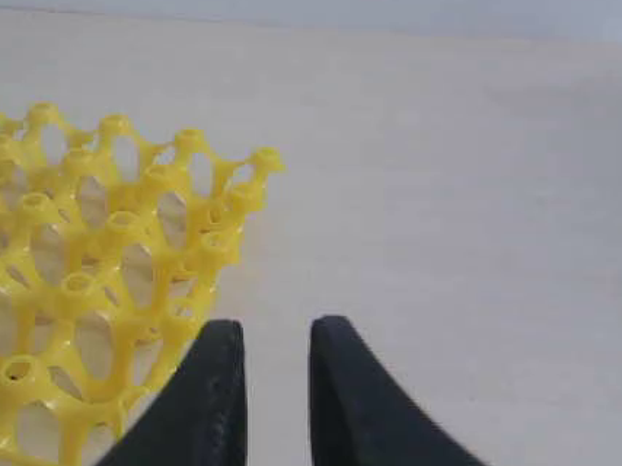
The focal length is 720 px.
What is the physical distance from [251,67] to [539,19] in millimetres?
289

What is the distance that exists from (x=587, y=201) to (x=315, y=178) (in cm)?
18.0

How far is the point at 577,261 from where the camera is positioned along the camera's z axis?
44.0 centimetres

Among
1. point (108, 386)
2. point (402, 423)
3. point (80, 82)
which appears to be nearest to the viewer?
point (402, 423)

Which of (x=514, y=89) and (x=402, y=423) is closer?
(x=402, y=423)

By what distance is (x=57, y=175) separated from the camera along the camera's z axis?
0.41 meters

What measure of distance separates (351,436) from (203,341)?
3.2cm

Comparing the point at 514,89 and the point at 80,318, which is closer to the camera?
the point at 80,318

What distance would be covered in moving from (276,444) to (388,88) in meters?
0.36

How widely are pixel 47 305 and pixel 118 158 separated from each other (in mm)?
152

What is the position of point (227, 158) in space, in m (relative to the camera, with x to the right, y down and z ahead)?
(-0.057, -0.052, 0.490)

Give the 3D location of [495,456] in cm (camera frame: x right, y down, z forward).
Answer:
(7.9, 9.5, 32.6)

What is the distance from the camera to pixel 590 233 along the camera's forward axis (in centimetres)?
46.2

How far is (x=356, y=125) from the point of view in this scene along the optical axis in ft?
1.78

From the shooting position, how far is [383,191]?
476 millimetres

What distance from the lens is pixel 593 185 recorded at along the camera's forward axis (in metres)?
0.51

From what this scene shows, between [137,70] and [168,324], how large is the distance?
0.34 meters

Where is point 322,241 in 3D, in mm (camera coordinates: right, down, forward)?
(7, 5, 428)

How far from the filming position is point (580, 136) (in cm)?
56.3

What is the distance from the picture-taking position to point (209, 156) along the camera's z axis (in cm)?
43.1

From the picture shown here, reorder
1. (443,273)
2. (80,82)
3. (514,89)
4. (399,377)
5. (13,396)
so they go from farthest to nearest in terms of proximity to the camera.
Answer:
(514,89) > (80,82) > (443,273) > (399,377) > (13,396)

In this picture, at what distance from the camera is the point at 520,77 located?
2.097 ft
